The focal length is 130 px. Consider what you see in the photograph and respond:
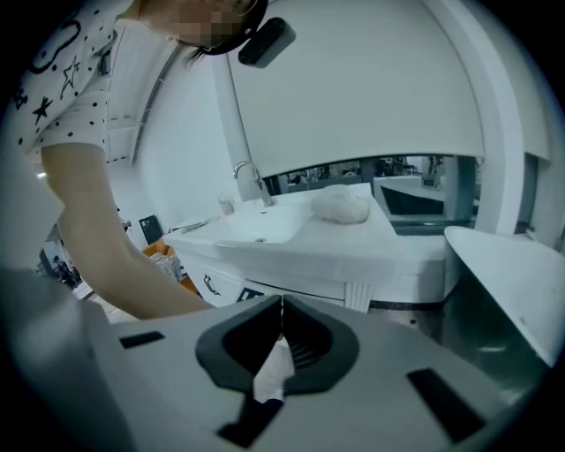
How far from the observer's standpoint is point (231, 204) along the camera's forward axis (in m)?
0.917

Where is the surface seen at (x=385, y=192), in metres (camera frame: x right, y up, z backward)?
(1.049, 0.363, -1.155)

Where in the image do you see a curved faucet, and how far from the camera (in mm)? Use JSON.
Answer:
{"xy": [265, 196], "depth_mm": 685}

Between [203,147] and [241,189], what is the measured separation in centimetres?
49.7

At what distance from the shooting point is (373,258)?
0.476ft

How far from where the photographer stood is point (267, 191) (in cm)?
67.8

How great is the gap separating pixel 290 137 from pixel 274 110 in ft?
0.715

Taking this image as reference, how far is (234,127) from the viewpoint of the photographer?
0.798m

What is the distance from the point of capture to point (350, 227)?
11.18 inches

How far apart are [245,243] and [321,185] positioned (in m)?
1.276

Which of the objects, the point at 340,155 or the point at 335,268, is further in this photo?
the point at 340,155

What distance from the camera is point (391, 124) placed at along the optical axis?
1.546ft

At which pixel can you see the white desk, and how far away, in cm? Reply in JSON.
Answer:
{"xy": [379, 252], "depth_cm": 15.1}

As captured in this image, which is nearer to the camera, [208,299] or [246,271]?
[246,271]

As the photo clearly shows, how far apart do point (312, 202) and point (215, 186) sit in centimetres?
87.9

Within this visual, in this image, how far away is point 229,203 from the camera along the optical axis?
88.8 cm

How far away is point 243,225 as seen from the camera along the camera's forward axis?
2.359ft

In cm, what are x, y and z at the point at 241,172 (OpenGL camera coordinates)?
(-30.1, 38.9, -88.4)

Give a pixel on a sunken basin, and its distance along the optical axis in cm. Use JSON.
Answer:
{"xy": [263, 229], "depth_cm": 66.0}

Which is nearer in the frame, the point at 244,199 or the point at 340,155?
the point at 340,155
